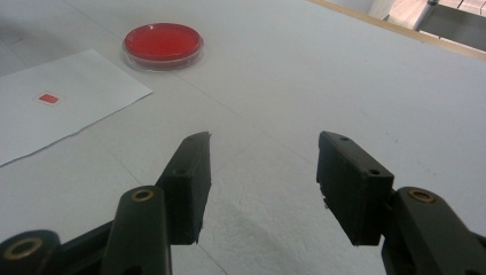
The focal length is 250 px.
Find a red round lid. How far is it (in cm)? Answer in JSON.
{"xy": [161, 41], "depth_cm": 25.4}
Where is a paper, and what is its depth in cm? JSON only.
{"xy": [61, 94], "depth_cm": 20.5}
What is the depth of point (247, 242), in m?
0.135
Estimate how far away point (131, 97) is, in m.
0.210
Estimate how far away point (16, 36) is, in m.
0.262
